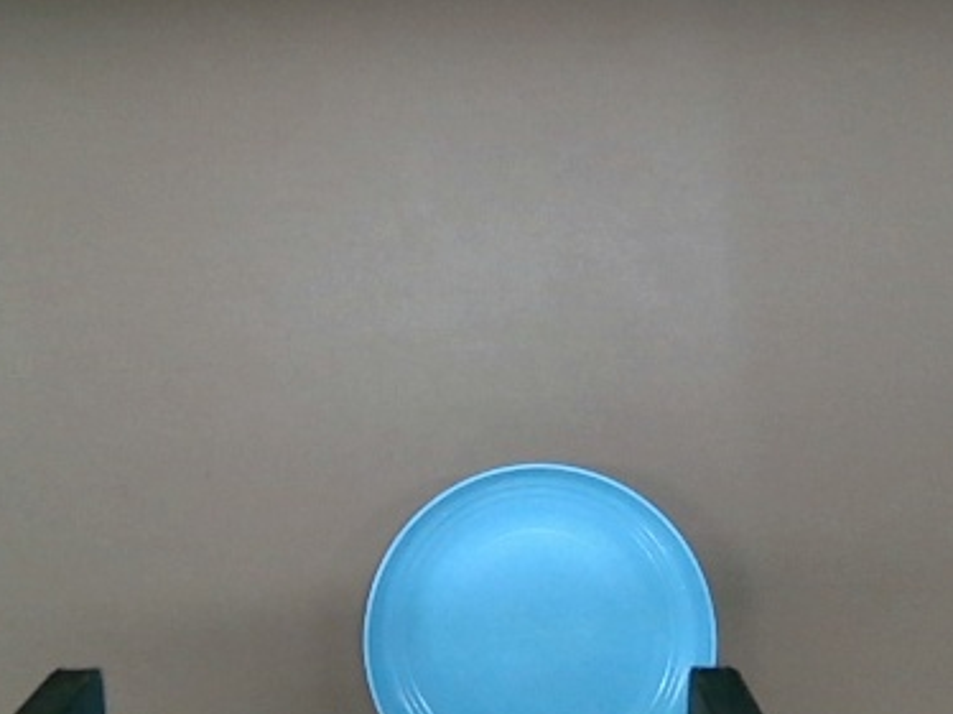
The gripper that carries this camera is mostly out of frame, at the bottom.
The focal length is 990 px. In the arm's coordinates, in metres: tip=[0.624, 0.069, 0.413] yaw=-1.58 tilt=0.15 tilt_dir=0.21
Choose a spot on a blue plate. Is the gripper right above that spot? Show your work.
Blue plate: pixel (541, 610)
Going straight down, the gripper lands at: (470, 460)
Offset right in the image: about 0.040 m
Offset up in the image: about -0.087 m
Image right, in the arm's axes = (cos(yaw), sin(yaw)) = (cos(-1.58), sin(-1.58)) = (-0.009, -1.000)
Image up, in the arm's axes = (-sin(yaw), cos(yaw)) = (1.000, -0.009)
Move = offset right * image right + offset up * image up = 0.040 * (-0.009, -1.000) + (-0.087) * (1.000, -0.009) = (-0.087, -0.039) m
Goal = tip + move = (0.624, 0.069) + (-0.087, -0.039) = (0.537, 0.030) m
Length of the move = sqrt((-0.087)^2 + (-0.039)^2) = 0.095 m
Lined up (within 0.02 m)? 0.095 >= 0.02, so no
